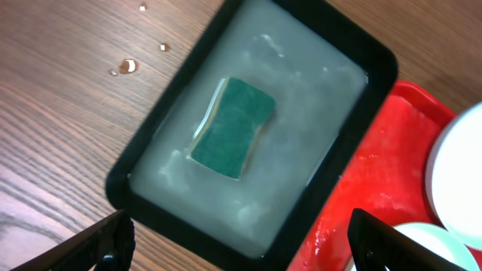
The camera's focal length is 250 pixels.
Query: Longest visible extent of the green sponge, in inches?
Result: 4 in
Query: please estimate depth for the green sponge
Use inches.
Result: 9 in
